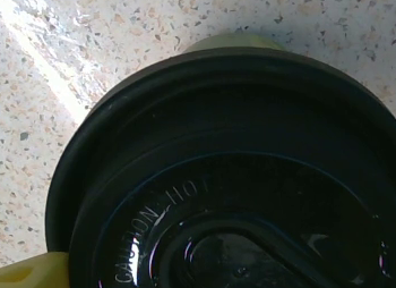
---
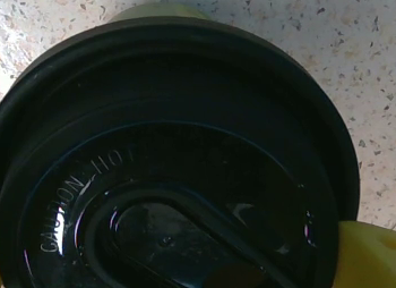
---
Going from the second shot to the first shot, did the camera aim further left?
yes

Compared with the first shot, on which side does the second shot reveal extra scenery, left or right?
right

